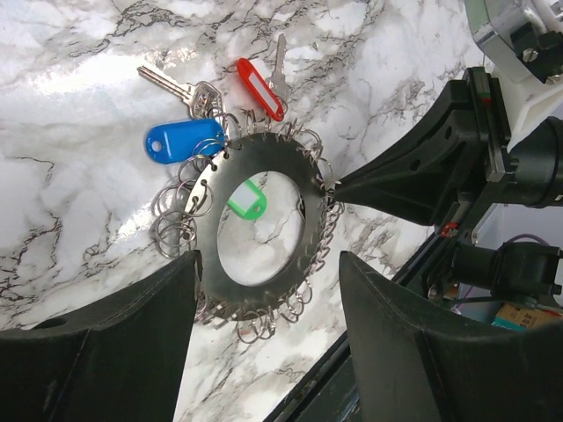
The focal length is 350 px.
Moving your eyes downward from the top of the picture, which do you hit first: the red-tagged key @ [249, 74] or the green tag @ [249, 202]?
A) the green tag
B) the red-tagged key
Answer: B
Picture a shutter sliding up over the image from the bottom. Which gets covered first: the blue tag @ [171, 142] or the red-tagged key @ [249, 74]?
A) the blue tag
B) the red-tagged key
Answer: A
